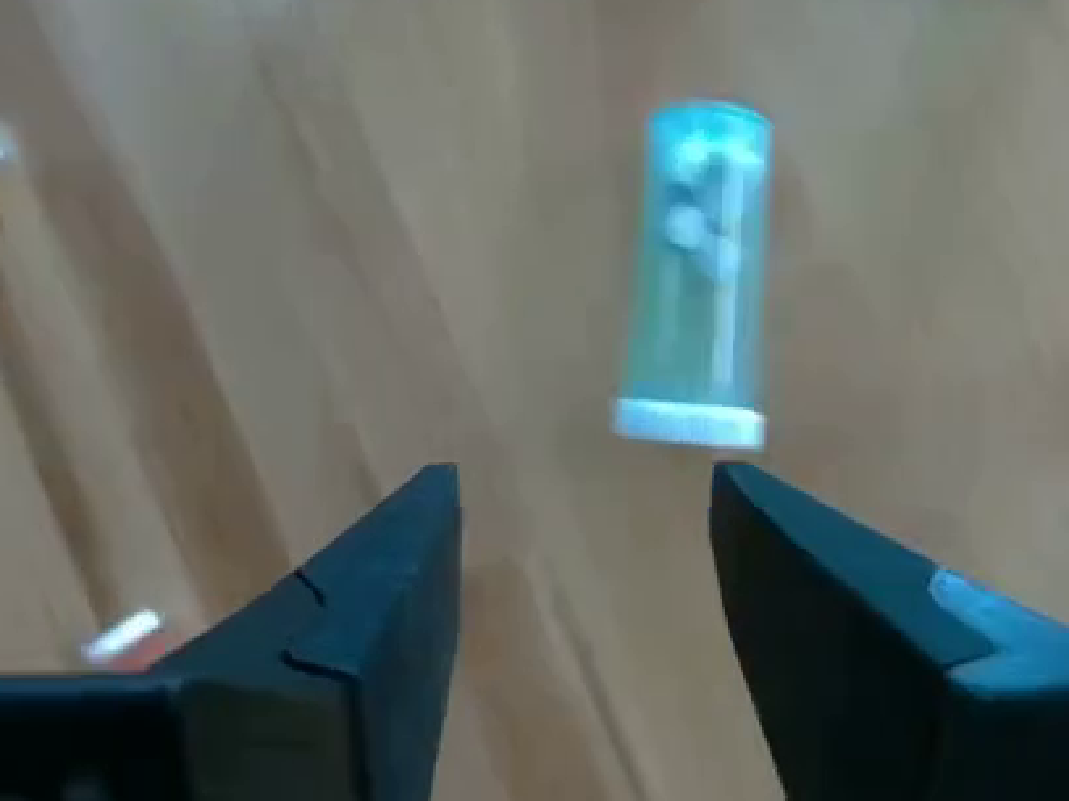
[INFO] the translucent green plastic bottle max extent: 7.0 cm
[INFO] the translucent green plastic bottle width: 2.6 cm
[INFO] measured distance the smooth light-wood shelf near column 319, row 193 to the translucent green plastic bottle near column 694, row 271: 20.5 cm
